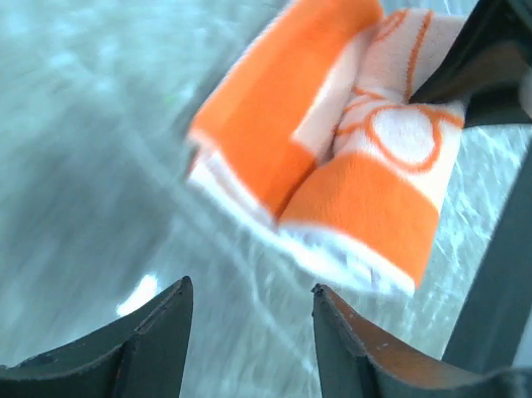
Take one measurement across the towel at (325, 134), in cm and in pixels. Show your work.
Actual span ≈ 14.6 cm
Opposite edges: (203, 106), (453, 163)
Apparent span = sqrt((453 - 203)^2 + (163 - 106)^2) = 256 px
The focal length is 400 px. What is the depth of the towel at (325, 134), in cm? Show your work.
Depth = focal length * actual span / apparent span = 400 * 14.6 / 256 = 22.8 cm
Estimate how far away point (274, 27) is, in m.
0.232
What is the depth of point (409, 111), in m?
0.225
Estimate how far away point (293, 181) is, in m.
0.245
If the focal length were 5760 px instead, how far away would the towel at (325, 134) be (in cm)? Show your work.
Depth = focal length * actual span / apparent span = 5760 * 14.6 / 256 = 328.5 cm
